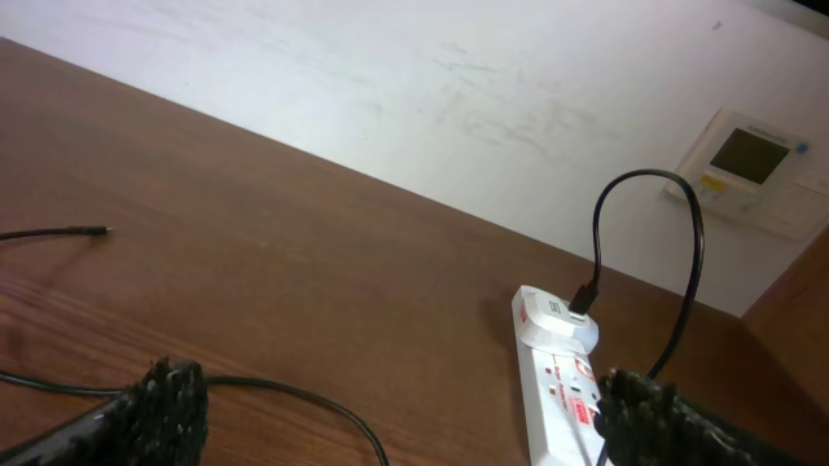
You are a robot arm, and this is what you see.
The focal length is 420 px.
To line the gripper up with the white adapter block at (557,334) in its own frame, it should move 12.4 cm to the right and 15.8 cm down.
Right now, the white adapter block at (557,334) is 29.7 cm from the gripper tips.
